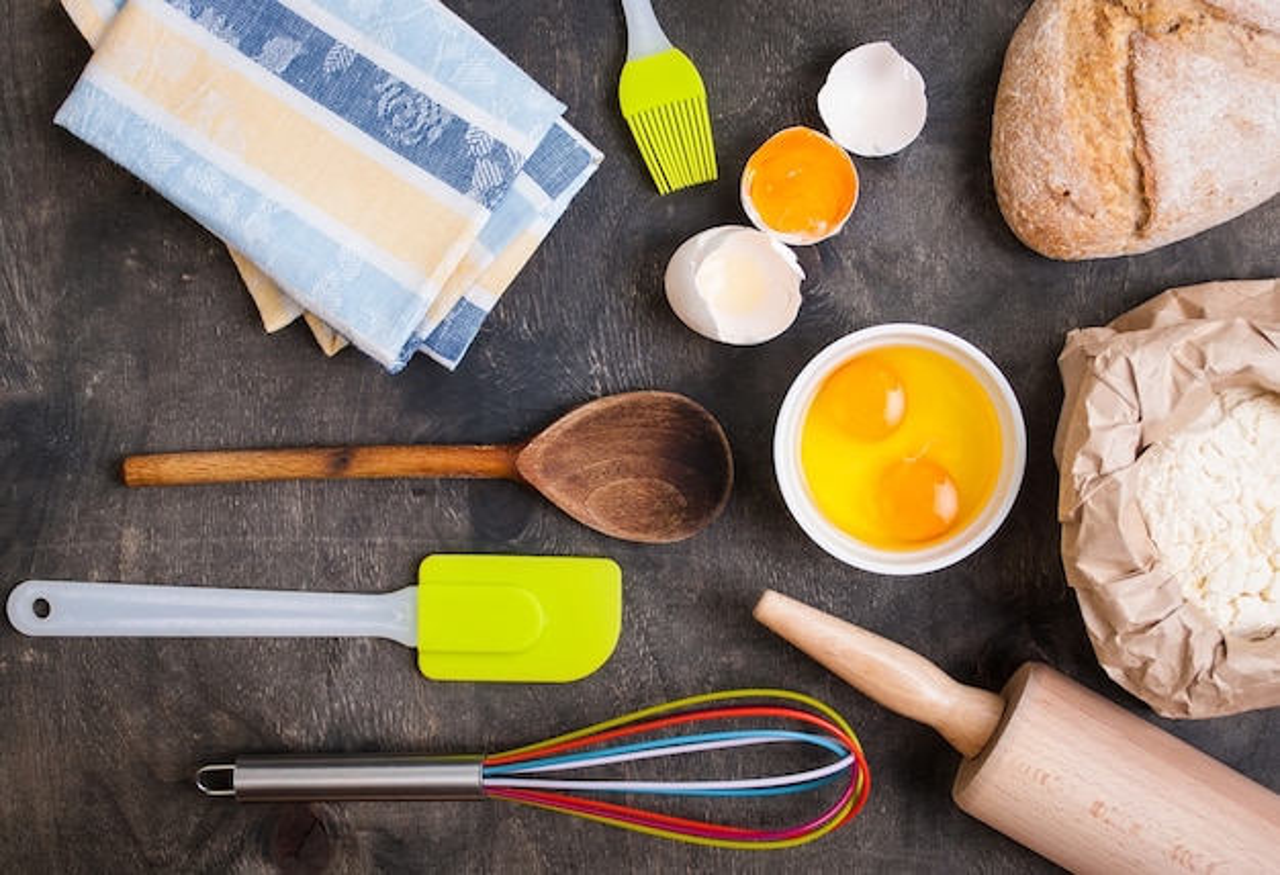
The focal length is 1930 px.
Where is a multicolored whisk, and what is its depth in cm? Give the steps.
Pixel: (614, 769)
Endpoints: (197, 781), (865, 763)
Apparent size = sqrt((865 - 197)^2 + (781 - 763)^2) = 668 px
True size ≈ 25.7 cm
Distance from the camera = focal length * true size / apparent size = 1930 * 25.7 / 668 = 74.3 cm
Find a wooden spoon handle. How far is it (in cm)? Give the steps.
Pixel: (322, 463)
Endpoints: (121, 471), (514, 458)
Apparent size = sqrt((514 - 121)^2 + (471 - 458)^2) = 393 px
True size ≈ 15.1 cm
Distance from the camera = focal length * true size / apparent size = 1930 * 15.1 / 393 = 74.2 cm
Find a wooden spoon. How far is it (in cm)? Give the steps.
Pixel: (563, 461)
Endpoints: (121, 467), (728, 467)
Apparent size = 728 - 121 = 607 px
True size ≈ 23.4 cm
Distance from the camera = focal length * true size / apparent size = 1930 * 23.4 / 607 = 74.4 cm
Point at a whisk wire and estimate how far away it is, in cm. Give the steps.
Pixel: (671, 718)
Endpoints: (483, 771), (863, 759)
Apparent size = sqrt((863 - 483)^2 + (771 - 759)^2) = 380 px
True size ≈ 14.6 cm
Distance from the camera = focal length * true size / apparent size = 1930 * 14.6 / 380 = 74.2 cm
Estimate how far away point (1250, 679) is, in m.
0.673
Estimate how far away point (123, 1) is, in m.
0.719
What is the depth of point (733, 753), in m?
0.753
